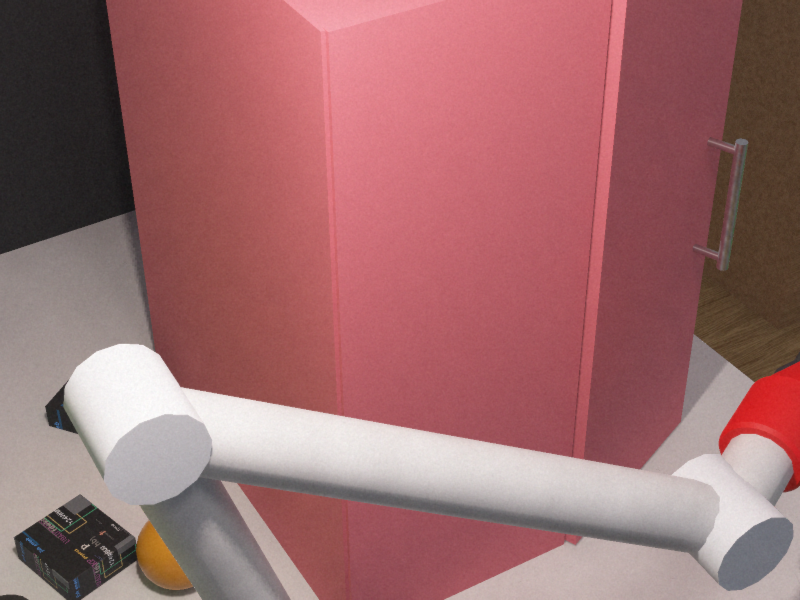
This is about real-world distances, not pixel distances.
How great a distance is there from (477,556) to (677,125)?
42.8 centimetres

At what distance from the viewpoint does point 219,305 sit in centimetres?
133.3

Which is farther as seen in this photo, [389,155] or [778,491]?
[778,491]

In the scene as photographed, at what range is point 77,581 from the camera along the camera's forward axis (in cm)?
133.8

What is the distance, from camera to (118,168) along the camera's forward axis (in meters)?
1.815

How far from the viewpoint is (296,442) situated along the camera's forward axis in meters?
0.932

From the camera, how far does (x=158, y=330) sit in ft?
5.098

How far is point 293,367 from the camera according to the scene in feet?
3.959

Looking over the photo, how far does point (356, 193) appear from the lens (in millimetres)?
1032

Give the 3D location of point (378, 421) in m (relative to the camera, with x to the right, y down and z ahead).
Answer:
(-0.017, 0.097, 1.173)

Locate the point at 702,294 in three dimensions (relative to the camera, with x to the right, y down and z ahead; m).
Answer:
(0.640, -0.012, 3.111)

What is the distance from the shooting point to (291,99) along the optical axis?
1028 mm

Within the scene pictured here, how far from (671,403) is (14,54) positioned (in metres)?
0.823

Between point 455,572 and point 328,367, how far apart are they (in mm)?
301

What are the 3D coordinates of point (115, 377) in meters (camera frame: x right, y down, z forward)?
(-0.174, 0.047, 0.899)

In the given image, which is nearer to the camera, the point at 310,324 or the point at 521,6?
the point at 521,6

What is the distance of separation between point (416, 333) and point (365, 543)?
214mm

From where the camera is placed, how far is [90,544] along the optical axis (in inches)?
53.79

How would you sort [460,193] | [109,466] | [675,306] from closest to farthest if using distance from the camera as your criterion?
[109,466] → [460,193] → [675,306]

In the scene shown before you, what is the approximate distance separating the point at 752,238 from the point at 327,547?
1.903 m

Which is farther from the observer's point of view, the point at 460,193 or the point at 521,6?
the point at 460,193

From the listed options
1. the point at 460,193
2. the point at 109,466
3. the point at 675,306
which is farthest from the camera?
the point at 675,306

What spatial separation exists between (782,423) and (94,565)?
0.632 meters
